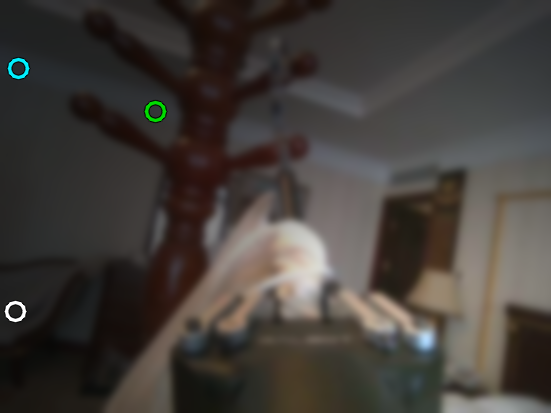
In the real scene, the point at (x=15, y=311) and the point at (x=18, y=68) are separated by 209 cm, point to point.
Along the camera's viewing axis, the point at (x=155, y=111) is 329 cm out.
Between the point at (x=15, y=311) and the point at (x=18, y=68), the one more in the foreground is the point at (x=15, y=311).
